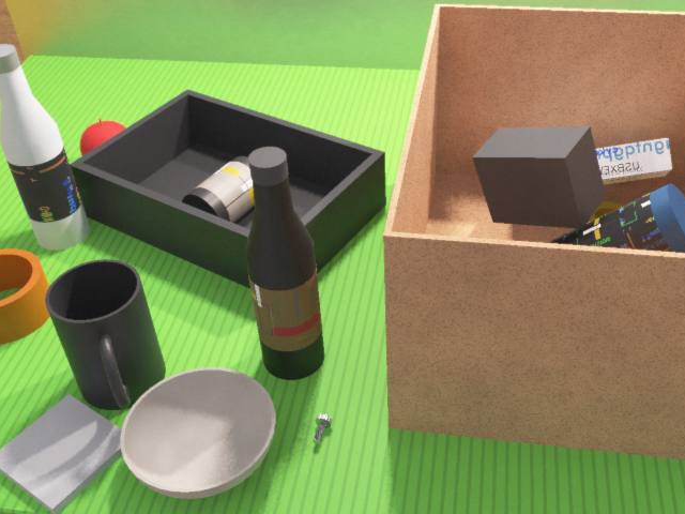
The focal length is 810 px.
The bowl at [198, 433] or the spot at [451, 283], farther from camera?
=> bowl at [198, 433]
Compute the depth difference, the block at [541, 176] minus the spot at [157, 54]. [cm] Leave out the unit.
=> -62.5
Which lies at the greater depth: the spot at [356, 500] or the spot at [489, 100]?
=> spot at [489, 100]
